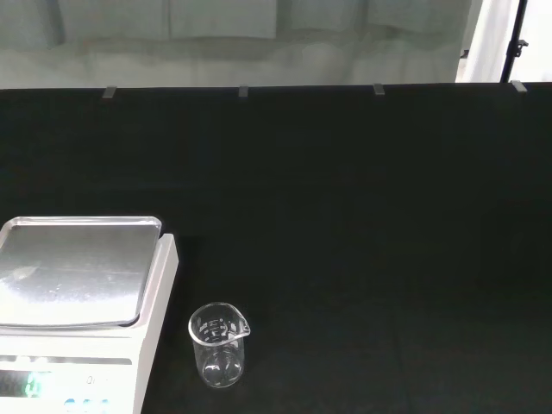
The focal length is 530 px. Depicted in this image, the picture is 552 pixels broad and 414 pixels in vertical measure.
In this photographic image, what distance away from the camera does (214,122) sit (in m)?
0.944

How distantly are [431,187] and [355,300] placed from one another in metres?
0.262

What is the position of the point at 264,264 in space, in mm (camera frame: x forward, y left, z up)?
(680, 18, -73)

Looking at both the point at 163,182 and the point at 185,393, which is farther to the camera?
the point at 163,182

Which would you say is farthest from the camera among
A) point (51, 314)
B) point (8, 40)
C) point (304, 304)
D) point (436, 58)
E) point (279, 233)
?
point (436, 58)

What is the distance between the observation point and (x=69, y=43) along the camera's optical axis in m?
1.224

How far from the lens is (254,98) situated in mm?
1010

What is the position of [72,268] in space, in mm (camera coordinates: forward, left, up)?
(574, 223, -66)

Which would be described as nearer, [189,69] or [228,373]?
[228,373]

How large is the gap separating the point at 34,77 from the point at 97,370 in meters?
0.992

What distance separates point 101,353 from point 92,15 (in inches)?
36.01

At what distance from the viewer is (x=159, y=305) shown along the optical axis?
58.5cm

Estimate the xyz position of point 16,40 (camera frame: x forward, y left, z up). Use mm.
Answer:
(1207, 594, 380)

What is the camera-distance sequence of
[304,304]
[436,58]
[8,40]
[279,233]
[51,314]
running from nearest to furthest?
[51,314] → [304,304] → [279,233] → [8,40] → [436,58]

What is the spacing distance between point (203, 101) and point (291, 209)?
35.0 cm

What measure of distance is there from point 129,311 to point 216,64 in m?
0.894

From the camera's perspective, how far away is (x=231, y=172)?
0.829 metres

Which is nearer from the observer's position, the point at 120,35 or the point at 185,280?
the point at 185,280

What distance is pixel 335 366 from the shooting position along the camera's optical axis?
22.36 inches

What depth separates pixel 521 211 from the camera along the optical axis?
765mm

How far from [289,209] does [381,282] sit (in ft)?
0.589

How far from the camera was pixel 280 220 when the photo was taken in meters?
0.746

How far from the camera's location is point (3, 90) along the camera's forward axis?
1.024 meters
